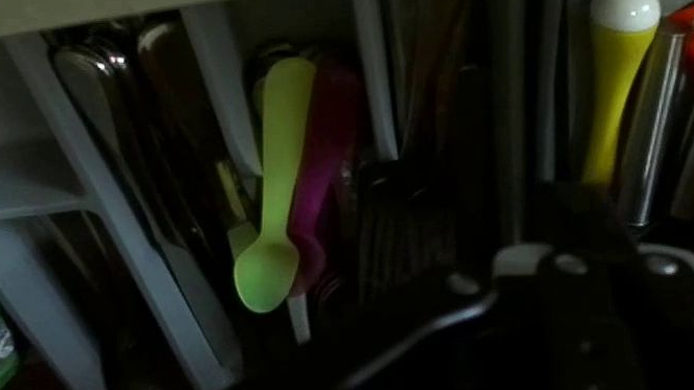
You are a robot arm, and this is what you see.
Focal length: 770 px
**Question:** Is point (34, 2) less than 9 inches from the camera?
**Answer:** Yes.

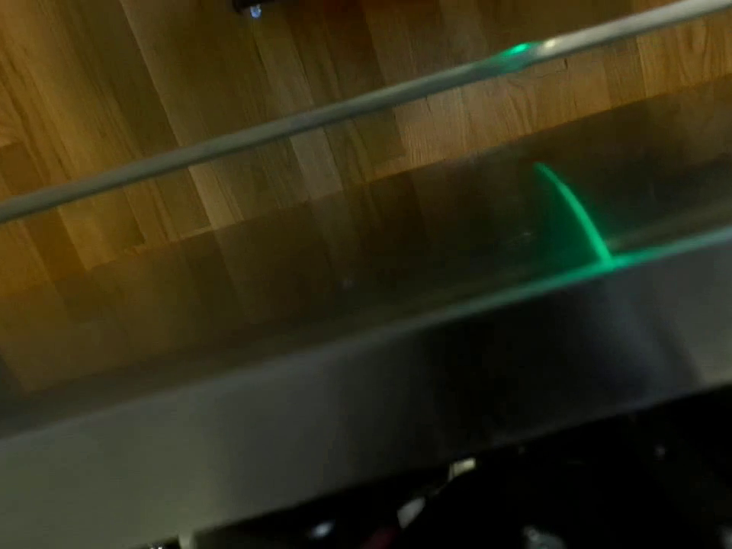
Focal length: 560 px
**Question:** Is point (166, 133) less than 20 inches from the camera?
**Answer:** No.

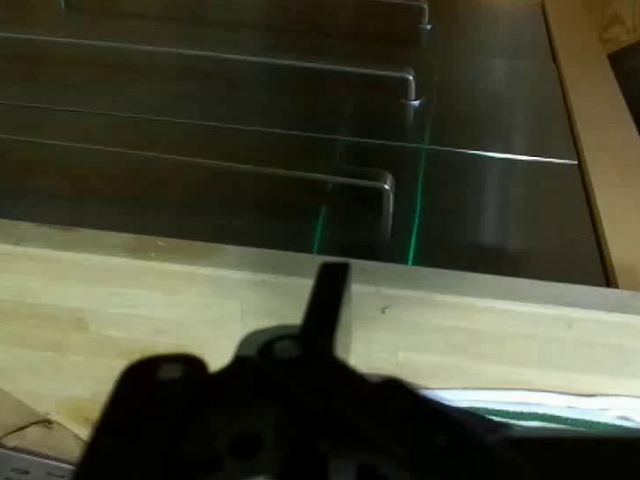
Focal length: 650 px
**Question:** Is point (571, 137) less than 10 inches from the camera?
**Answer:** No.

